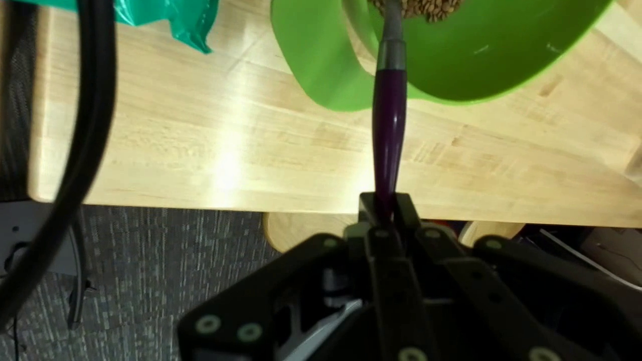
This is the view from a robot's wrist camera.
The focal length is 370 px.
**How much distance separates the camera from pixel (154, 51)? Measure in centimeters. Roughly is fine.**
22 cm

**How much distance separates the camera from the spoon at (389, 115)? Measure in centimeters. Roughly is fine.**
15 cm

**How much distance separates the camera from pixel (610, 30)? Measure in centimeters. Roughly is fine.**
38 cm

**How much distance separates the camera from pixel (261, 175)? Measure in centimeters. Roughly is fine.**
30 cm

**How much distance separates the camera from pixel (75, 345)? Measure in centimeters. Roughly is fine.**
167 cm

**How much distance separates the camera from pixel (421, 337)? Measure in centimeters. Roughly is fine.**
7 cm

